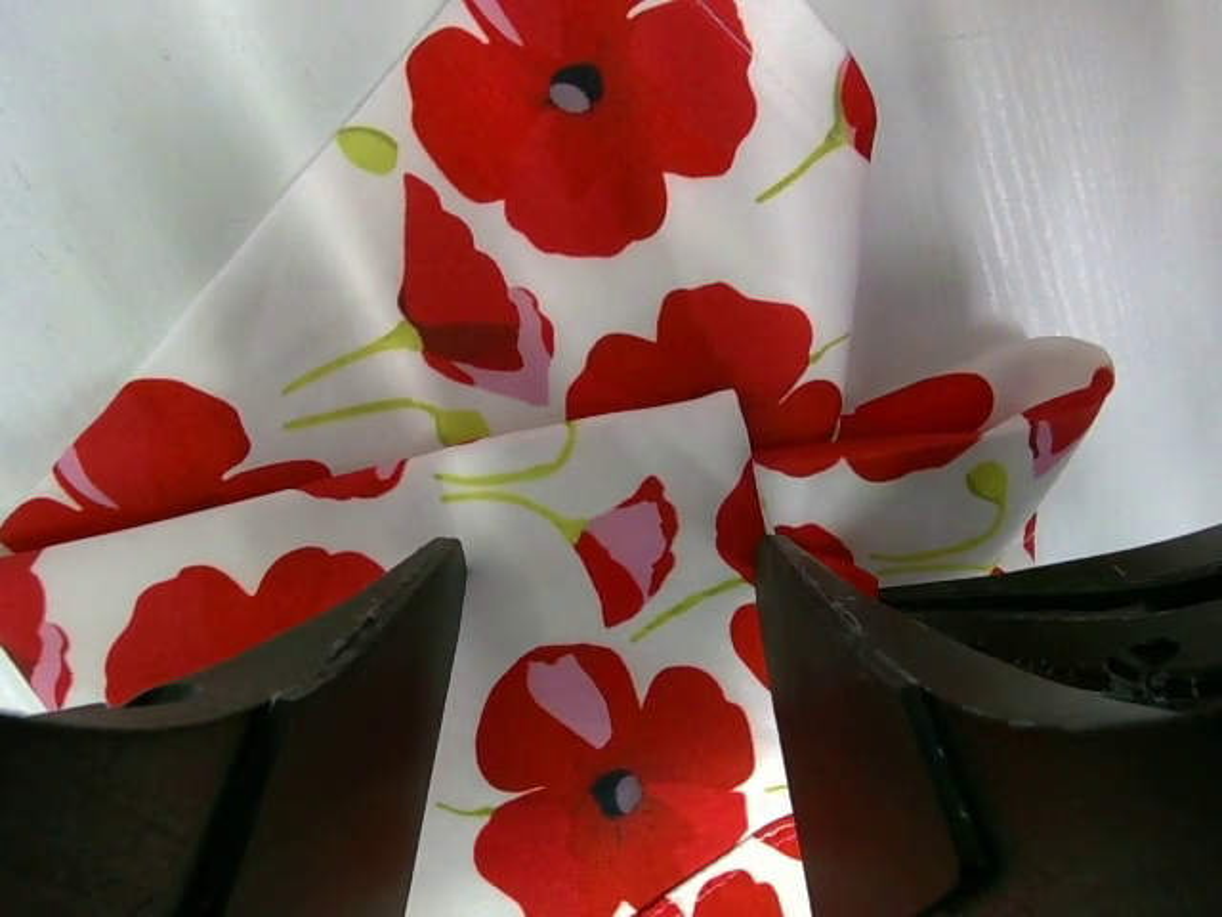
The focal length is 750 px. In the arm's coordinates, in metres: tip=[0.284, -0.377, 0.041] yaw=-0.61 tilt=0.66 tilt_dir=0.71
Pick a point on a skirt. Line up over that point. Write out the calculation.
Skirt: at (575, 285)
Spot straight below the gripper: (607, 540)
Gap right in the image ≈ -0.004 m
Gap up in the image ≈ 0.050 m
Image right, in the arm's axes = (cos(yaw), sin(yaw)) = (cos(-0.61), sin(-0.61)) = (0.820, -0.573)
Image up, in the arm's axes = (-sin(yaw), cos(yaw)) = (0.573, 0.820)
Move = gap right × image right + gap up × image up = -0.004 × (0.820, -0.573) + 0.050 × (0.573, 0.820) = (0.025, 0.043) m
Goal = tip + move = (0.284, -0.377) + (0.025, 0.043) = (0.309, -0.334) m
Length of the move = √(0.025² + 0.043²) = 0.050 m
Lined up before moving (within 0.02 m)? 0.050 ≥ 0.02, so no
